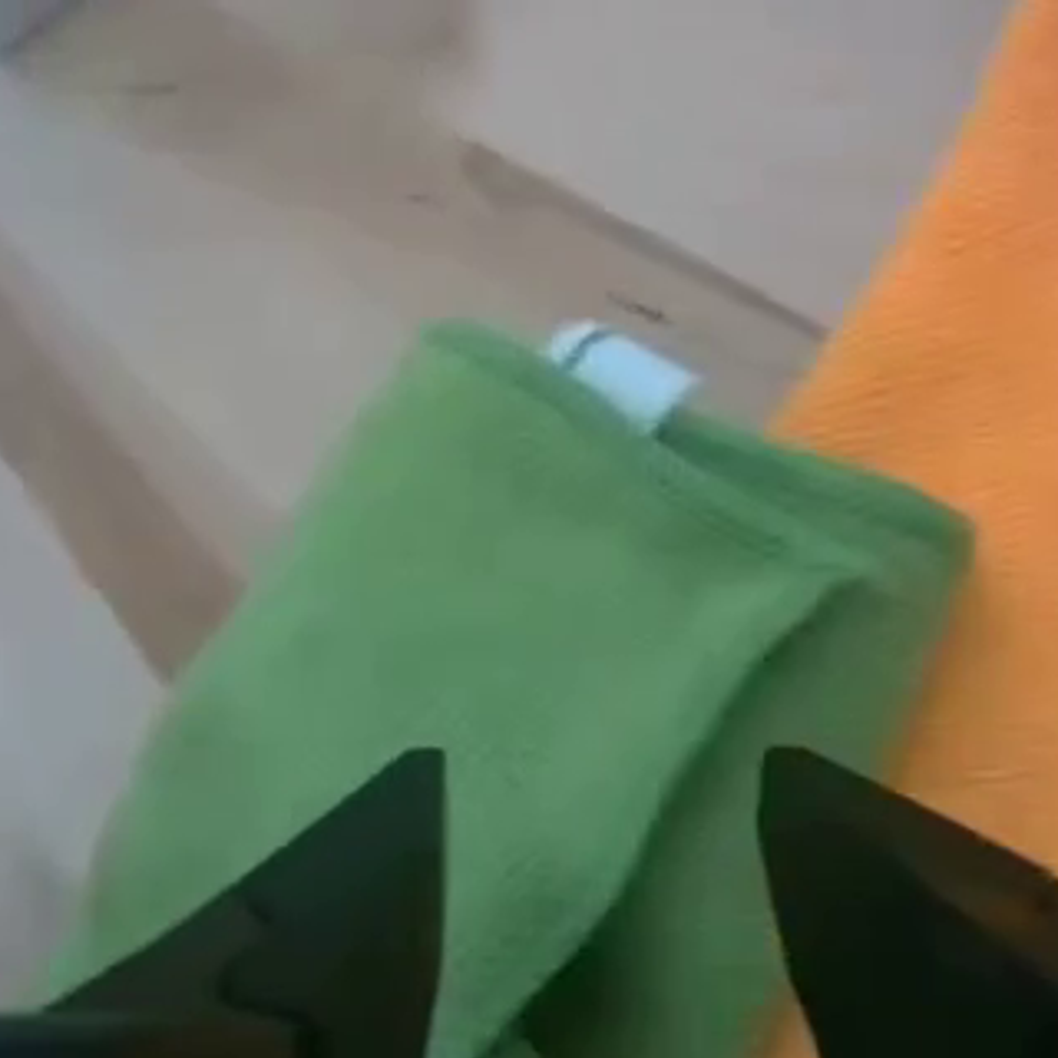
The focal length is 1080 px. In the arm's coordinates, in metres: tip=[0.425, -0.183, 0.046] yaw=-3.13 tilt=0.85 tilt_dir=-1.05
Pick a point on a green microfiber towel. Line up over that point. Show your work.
Green microfiber towel: pixel (600, 606)
Going straight down, the gripper lands at: (665, 808)
Gap right in the image ≈ -0.008 m
Gap up in the image ≈ 0.026 m
Image right, in the arm's axes = (cos(yaw), sin(yaw)) = (cos(-3.13), sin(-3.13)) = (-1.000, -0.012)
Image up, in the arm's axes = (-sin(yaw), cos(yaw)) = (0.012, -1.000)
Move = gap right · image right + gap up · image up = -0.008 · (-1.000, -0.012) + 0.026 · (0.012, -1.000) = (0.008, -0.026) m
New position = tip + move = (0.425, -0.183) + (0.008, -0.026) = (0.433, -0.209) m
Length of the move = √(0.008² + (-0.026)²) = 0.027 m
Lined up already (within 0.02 m)? 0.027 ≥ 0.02, so no
